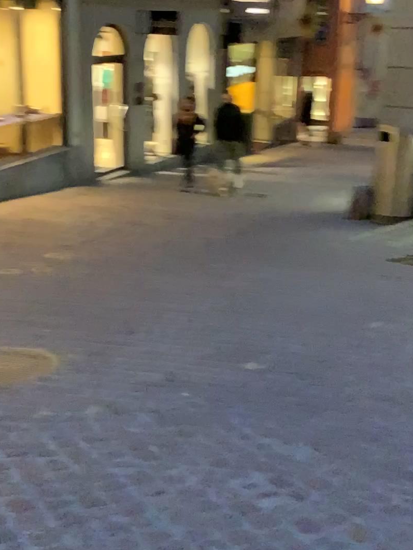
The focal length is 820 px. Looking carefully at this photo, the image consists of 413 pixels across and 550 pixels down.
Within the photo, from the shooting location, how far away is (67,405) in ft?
11.5

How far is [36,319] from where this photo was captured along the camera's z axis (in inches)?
193

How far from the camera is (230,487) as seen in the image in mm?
2800

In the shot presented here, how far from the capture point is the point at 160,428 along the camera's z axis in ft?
10.7

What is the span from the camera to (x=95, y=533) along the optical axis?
8.10 feet

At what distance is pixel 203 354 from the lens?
13.8 feet

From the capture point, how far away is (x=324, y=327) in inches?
188

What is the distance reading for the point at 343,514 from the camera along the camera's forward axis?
8.66 feet
